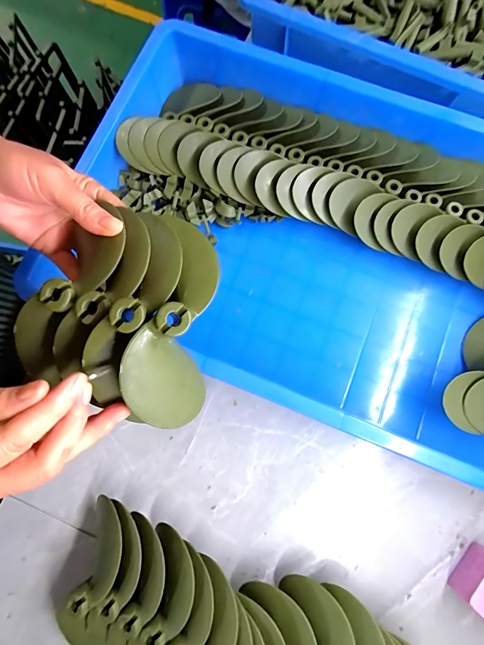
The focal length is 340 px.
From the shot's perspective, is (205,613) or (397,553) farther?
(397,553)

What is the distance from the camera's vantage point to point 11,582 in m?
0.354

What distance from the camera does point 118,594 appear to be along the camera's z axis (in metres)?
0.305

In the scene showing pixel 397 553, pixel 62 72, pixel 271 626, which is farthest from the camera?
pixel 62 72

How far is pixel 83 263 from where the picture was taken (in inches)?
11.28

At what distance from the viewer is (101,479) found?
371 mm

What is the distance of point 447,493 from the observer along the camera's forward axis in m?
0.365

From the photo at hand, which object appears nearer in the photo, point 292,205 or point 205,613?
point 205,613

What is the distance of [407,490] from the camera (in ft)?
1.211

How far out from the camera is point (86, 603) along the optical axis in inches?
12.01

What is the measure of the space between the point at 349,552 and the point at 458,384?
0.692 feet

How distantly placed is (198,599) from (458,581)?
0.258 meters

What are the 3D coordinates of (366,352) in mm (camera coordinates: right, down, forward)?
(146, 35, 394)

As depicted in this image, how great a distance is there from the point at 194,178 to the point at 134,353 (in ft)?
0.878

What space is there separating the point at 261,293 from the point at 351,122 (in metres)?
0.237

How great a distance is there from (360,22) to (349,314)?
364mm

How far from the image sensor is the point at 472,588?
1.073ft

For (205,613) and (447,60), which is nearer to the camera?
(205,613)

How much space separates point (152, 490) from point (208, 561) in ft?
0.304

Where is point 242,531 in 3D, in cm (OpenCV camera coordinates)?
(0.1, 22.4, 36.3)

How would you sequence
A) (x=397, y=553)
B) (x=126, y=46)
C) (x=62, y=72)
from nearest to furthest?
1. (x=397, y=553)
2. (x=62, y=72)
3. (x=126, y=46)

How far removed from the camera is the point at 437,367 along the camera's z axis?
0.391m

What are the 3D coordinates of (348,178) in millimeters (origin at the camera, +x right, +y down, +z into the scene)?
(119, -162, 378)
